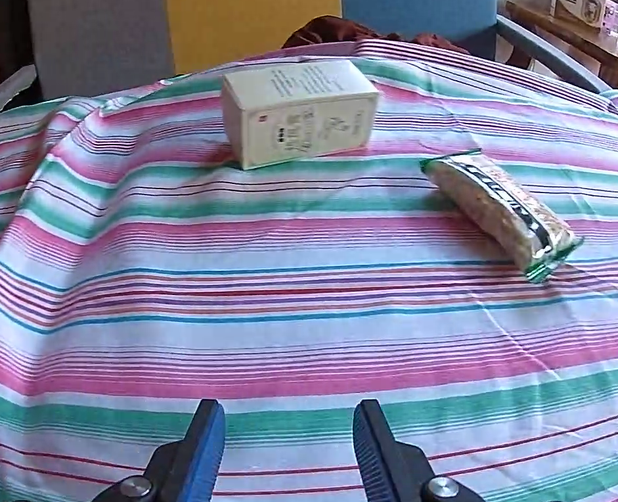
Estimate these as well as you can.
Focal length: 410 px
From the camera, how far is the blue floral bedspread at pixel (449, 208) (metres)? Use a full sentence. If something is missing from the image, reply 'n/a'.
n/a

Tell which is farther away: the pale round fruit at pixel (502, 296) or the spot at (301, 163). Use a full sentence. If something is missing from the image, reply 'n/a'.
n/a

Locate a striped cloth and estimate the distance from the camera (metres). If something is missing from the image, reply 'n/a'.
(297, 303), 0.189 m

